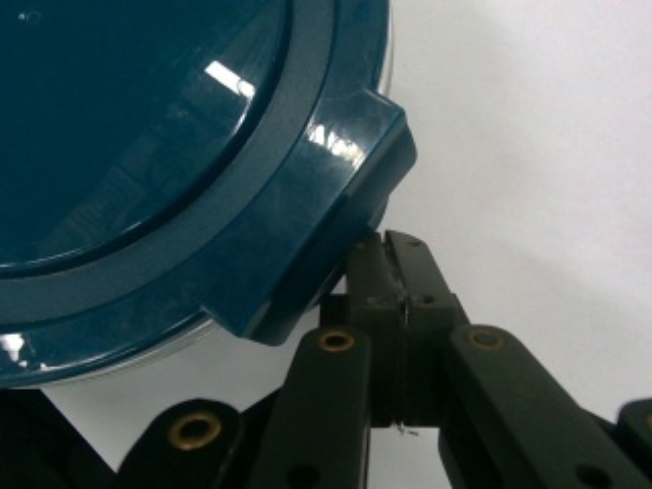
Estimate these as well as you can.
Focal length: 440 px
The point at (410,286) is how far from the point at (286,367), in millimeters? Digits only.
70
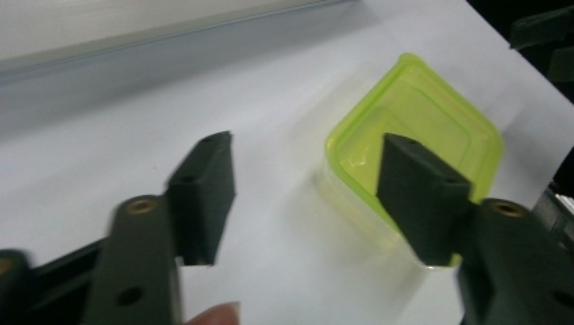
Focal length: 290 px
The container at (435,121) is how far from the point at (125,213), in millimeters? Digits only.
295
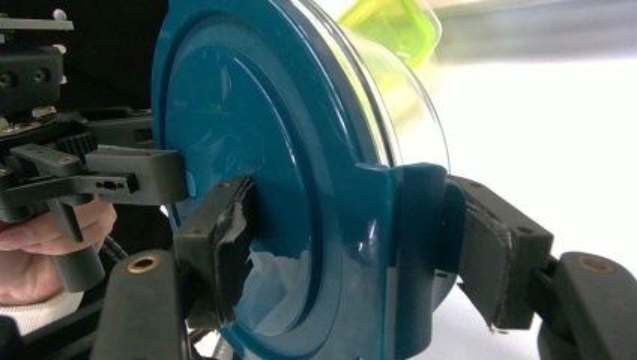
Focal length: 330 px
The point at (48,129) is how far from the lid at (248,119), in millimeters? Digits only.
149
